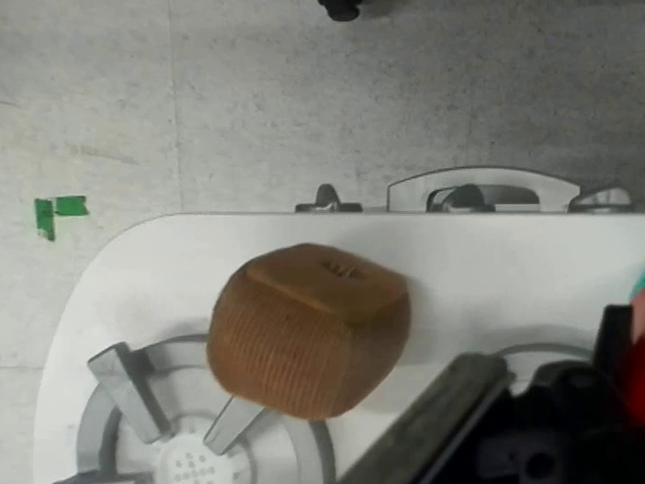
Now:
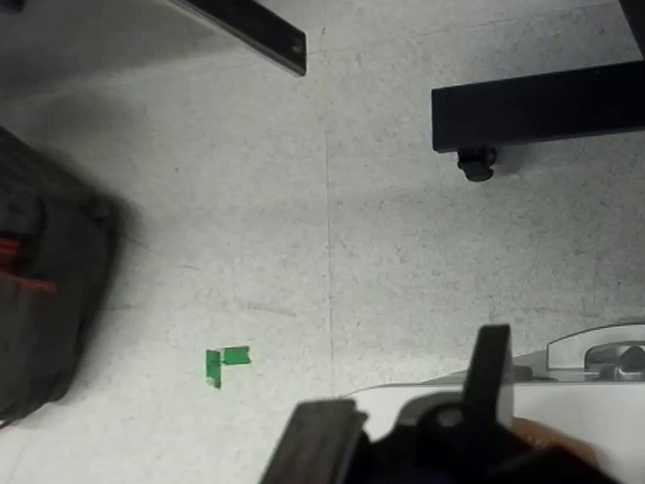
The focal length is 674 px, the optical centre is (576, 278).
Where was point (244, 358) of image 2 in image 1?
[81, 209]
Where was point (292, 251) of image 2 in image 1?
[130, 90]
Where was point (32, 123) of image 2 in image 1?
out of view
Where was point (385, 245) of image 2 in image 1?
[239, 89]
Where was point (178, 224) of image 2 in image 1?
out of view
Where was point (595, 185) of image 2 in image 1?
[471, 35]
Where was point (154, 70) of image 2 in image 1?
out of view
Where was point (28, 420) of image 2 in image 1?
out of view
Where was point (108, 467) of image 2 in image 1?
out of view
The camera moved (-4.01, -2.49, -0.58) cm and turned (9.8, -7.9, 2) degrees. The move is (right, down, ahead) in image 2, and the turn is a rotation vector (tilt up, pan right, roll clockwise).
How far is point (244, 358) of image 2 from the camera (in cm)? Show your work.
In image 1: (81, 209)
Lens distortion: small
Without the rotation = (81, 209) rotated by (-9.8, 7.9, -2) degrees = (212, 340)
Parallax in x = 212 - 244 = -32 px
Pixels from centre = 212 - 576 = -364 px
Depth = (focal length * move right - pixels from centre * move ahead) / parallax = (674 * (-4.01) - (-364) * (-0.58)) / (-32) = (-2702.74 - 211.12) / (-32) = -2913.86 / (-32) = 91.1 cm
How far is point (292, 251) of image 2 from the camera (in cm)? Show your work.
In image 1: (130, 90)
Lens distortion: small
Without the rotation = (130, 90) rotated by (-9.8, 7.9, -2) degrees = (260, 231)
Parallax in x = 260 - 292 = -32 px
Pixels from centre = 260 - 576 = -316 px
Depth = (focal length * move right - pixels from centre * move ahead) / parallax = (674 * (-4.01) - (-316) * (-0.58)) / (-32) = (-2702.74 - 183.28) / (-32) = -2886.02 / (-32) = 90.2 cm
